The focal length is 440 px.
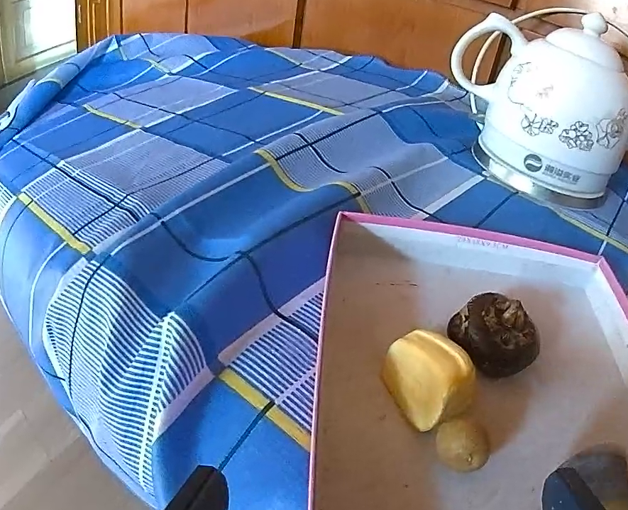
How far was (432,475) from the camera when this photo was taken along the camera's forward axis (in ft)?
0.52

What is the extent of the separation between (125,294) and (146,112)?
0.33 meters

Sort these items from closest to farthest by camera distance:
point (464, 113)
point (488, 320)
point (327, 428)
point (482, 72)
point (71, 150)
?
point (327, 428), point (488, 320), point (71, 150), point (464, 113), point (482, 72)

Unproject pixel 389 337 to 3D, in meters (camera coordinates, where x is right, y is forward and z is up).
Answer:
(0.039, 0.219, -0.043)

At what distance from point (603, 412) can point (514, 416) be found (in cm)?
5.8

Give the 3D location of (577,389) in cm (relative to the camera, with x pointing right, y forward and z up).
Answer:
(14.2, 19.6, -6.8)

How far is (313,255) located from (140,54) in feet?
1.99

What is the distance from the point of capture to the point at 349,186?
0.31 m

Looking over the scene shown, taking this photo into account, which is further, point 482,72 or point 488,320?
point 482,72

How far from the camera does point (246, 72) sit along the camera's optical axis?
60.2 centimetres

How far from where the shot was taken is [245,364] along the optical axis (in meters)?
0.20

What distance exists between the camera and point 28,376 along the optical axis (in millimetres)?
791

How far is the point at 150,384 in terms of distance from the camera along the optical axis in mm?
187

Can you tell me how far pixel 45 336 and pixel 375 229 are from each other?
23.0cm

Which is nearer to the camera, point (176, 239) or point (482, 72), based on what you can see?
point (176, 239)

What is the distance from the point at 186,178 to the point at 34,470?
67.7 cm

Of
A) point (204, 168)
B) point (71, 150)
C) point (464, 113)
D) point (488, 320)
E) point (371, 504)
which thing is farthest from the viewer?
point (464, 113)

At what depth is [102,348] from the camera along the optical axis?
213mm

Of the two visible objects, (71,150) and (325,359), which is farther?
(71,150)

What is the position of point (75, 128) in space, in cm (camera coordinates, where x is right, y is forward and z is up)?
(-28.6, 45.3, 16.4)

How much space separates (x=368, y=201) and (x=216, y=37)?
0.62 metres

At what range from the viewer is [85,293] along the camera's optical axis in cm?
23.8

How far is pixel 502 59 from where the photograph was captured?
0.53 m
